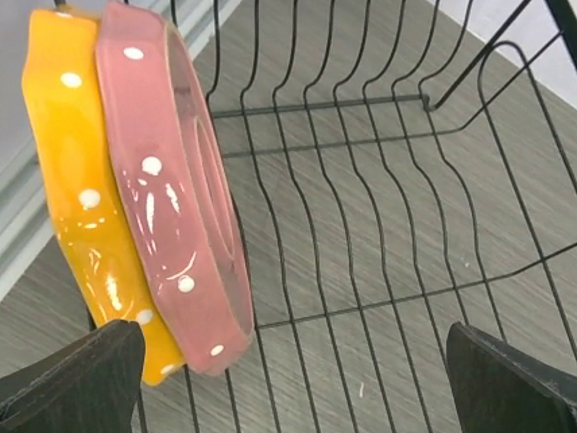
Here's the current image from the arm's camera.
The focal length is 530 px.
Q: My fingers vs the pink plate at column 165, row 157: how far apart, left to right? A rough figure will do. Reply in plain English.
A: Compared with the fingertips, the pink plate at column 165, row 157 sits off to the side by 0.05m left.
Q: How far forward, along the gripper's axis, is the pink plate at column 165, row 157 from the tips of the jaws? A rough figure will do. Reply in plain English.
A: Measured along the approach axis, the fingertips are short of the pink plate at column 165, row 157 by 0.08m.
